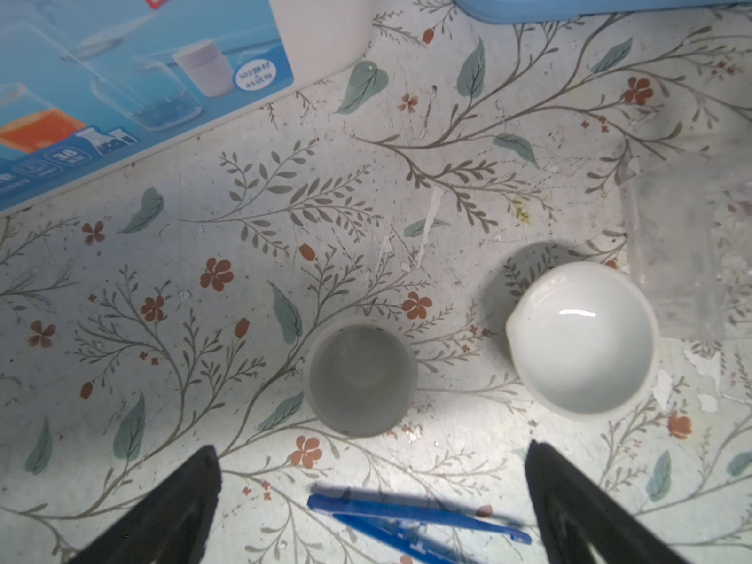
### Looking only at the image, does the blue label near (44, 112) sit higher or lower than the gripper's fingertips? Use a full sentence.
In the image, the blue label near (44, 112) appears higher than the gripper's fingertips.

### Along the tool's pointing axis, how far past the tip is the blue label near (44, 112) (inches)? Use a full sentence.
Along the tool axis, the blue label near (44, 112) sits beyond the tool tip by 2.8 in.

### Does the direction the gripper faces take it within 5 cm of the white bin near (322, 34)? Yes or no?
No

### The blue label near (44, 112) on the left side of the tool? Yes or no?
Yes

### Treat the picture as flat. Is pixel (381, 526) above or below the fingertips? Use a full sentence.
Pixel (381, 526) appears below the fingertips in the picture.

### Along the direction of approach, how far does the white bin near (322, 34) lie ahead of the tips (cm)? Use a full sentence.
Counting only the direction the gripper points, the white bin near (322, 34) is ahead of the jaw tips by 11.3 cm.

